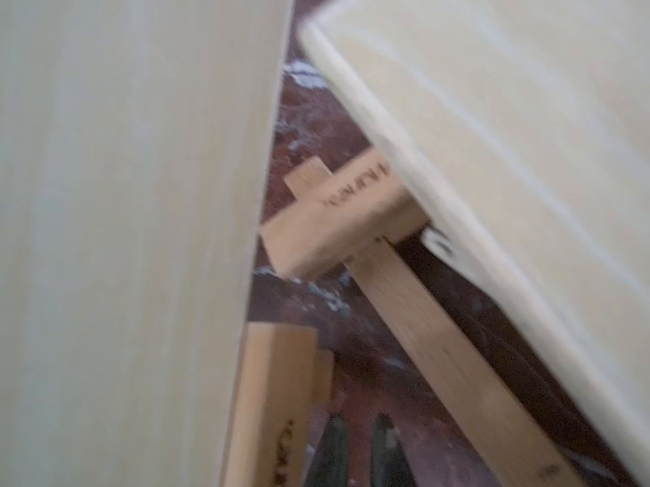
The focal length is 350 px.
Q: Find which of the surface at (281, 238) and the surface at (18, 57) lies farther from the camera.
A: Looks like the surface at (281, 238).
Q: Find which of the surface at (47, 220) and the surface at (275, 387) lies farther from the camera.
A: Looks like the surface at (275, 387).
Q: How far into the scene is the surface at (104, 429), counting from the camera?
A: Roughly 9.0 centimetres from the viewpoint.
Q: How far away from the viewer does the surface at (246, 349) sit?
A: Approximately 10.5 centimetres.
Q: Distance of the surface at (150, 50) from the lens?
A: That's 9.2 centimetres.
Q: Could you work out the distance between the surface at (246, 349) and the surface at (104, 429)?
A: It's about 3.5 centimetres.
